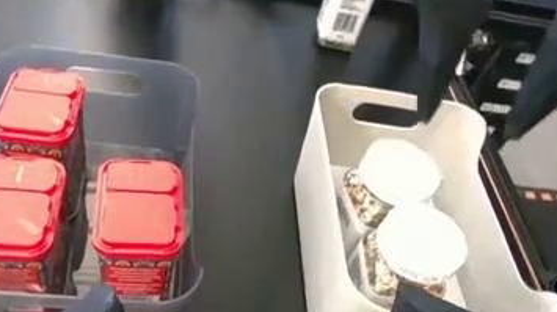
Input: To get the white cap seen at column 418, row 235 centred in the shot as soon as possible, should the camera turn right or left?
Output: Right.
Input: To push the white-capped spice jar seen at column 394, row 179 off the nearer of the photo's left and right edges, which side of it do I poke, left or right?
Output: Left.
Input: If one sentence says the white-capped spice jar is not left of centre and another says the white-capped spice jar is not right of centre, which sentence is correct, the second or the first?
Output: The first.
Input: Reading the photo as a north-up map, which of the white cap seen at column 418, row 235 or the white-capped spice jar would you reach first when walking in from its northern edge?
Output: The white-capped spice jar.
